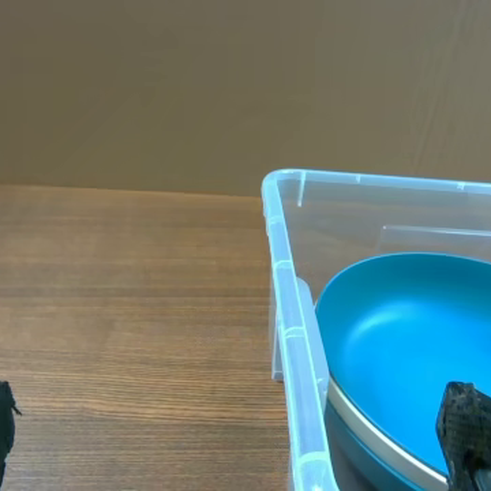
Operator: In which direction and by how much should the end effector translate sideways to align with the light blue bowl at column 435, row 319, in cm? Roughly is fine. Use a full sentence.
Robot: The off-center distance of the light blue bowl at column 435, row 319 from the gripper centerline is 16 cm right.
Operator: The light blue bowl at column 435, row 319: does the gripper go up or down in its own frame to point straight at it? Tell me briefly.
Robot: It's down.
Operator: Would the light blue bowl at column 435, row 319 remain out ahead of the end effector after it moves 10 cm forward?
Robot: yes
